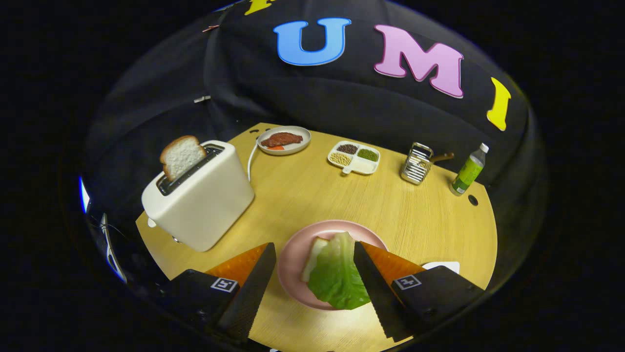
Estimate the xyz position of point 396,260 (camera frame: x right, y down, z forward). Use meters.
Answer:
(0.061, 0.068, 0.098)

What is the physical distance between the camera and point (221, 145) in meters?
0.276

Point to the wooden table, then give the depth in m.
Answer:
[303,195], 0.403 m

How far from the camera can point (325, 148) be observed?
581mm

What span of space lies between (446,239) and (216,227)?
21.18 inches

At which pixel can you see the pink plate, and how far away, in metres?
(293, 259), 0.261 metres

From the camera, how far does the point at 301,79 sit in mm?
547

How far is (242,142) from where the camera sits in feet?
2.090

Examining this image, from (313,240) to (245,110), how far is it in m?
0.883

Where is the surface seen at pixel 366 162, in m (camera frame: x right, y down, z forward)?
(0.159, -0.075, 0.492)

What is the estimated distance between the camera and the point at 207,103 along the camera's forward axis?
2.337ft

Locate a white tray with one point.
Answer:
(453, 266)

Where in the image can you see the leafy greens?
[337,274]

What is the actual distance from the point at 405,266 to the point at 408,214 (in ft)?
1.033

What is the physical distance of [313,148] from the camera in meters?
0.581

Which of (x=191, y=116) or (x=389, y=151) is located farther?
(x=191, y=116)

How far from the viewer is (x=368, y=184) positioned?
436 mm

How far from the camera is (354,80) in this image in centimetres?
47.9

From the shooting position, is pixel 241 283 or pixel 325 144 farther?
pixel 325 144

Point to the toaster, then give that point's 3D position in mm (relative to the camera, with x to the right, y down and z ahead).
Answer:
(199, 203), at (-201, 40, 220)

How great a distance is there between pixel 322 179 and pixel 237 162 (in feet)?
0.790

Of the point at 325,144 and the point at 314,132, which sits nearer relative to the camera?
the point at 325,144

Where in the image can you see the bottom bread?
[315, 253]
